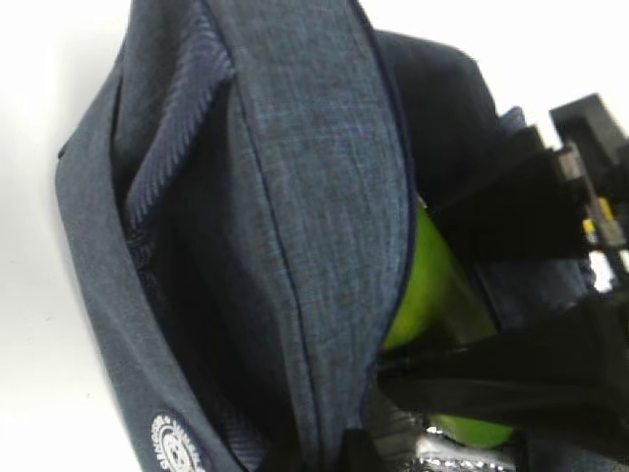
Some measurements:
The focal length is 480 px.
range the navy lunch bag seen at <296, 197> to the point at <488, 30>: 14.6 inches
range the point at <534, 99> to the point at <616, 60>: 4.9 inches
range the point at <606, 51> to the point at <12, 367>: 21.4 inches
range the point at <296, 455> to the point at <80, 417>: 7.5 inches
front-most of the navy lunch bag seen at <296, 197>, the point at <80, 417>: The navy lunch bag seen at <296, 197>
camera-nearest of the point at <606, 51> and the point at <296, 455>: The point at <296, 455>
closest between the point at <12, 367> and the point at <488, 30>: The point at <12, 367>
